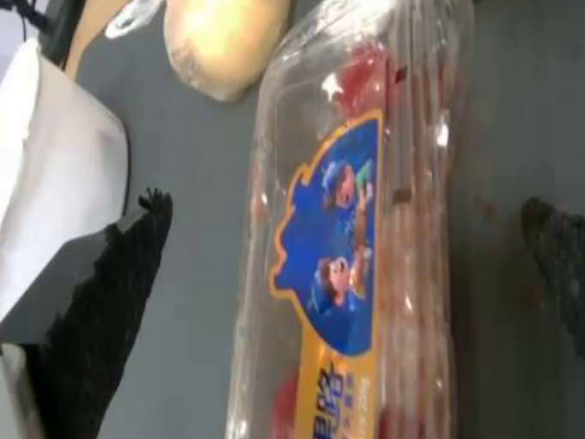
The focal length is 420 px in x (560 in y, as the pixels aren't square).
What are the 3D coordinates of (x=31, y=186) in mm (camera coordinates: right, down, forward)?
(-190, -18, 309)

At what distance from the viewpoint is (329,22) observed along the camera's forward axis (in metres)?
0.20

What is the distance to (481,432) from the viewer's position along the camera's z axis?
14.1 cm

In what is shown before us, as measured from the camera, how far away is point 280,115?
204 mm

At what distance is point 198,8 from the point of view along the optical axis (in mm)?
242

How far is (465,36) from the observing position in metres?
0.17

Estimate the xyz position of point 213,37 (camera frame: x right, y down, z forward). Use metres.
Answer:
(-0.047, -0.081, 0.246)

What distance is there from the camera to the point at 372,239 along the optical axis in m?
0.14

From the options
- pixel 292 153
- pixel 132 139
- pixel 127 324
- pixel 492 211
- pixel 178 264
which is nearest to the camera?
pixel 127 324

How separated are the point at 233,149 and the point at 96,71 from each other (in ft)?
1.13

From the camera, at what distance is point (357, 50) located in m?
0.18

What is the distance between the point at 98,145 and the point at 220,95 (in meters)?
0.15

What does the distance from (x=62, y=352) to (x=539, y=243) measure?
11.6 cm

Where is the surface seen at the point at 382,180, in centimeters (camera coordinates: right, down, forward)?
(3.3, -1.1, 14.9)

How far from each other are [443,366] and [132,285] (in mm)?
97

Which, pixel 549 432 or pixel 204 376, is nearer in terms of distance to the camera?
pixel 549 432

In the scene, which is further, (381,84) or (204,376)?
(204,376)

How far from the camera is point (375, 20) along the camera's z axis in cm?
18.2

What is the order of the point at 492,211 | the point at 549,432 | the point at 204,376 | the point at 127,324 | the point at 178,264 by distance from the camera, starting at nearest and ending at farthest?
the point at 127,324 < the point at 549,432 < the point at 492,211 < the point at 204,376 < the point at 178,264

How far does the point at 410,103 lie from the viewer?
15.4cm

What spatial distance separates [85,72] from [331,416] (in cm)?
55.7

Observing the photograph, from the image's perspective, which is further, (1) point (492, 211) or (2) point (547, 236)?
(1) point (492, 211)
